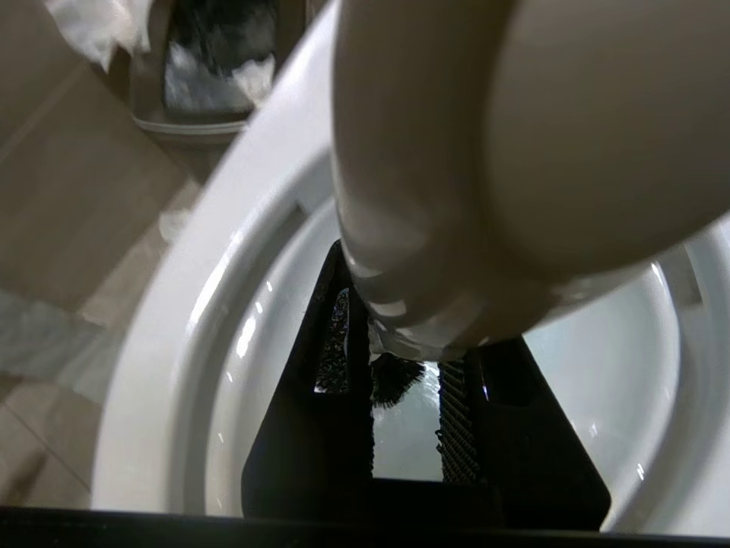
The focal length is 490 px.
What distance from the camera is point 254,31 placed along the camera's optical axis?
581 millimetres

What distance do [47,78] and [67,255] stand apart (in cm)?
25.2

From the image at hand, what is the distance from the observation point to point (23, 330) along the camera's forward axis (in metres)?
0.506

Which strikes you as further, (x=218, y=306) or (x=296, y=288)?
(x=296, y=288)

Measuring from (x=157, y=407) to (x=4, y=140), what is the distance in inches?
16.16

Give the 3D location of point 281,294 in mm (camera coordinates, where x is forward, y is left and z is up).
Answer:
(360, 62, -15)

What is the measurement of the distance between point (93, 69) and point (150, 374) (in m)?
0.431

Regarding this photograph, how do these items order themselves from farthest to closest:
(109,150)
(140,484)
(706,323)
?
(109,150) > (706,323) > (140,484)

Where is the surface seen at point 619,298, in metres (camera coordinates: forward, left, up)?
(0.366, -0.188, -0.018)

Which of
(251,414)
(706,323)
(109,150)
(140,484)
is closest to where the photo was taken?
(140,484)

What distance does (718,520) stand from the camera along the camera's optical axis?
246 mm

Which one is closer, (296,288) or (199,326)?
(199,326)

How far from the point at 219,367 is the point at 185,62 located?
36.4cm

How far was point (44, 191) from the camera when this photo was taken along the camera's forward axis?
57.5 cm

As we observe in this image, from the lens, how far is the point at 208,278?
11.46 inches

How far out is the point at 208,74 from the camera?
544 millimetres

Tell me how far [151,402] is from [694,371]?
327 millimetres

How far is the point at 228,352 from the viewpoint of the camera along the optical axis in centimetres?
32.6

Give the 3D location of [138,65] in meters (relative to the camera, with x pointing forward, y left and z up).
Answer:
(0.481, 0.228, 0.208)

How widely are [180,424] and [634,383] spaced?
30.1 cm

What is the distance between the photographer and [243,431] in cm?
33.8

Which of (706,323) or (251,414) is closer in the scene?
(706,323)

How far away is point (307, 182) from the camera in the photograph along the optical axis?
0.317 meters
